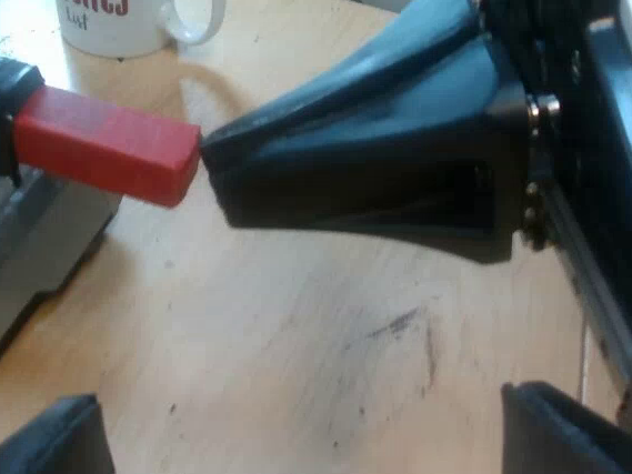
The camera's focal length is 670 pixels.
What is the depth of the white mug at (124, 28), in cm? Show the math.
Actual size ≈ 10.6 cm
Edge pixels: (61, 28), (218, 28)
Size in the image = 218 - 61 = 157 px
Depth = focal length · actual size / size in the image = 670 · 10.6 / 157 = 45.2 cm
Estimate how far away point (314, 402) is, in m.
0.305
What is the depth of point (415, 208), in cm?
16.2
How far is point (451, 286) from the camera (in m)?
0.358
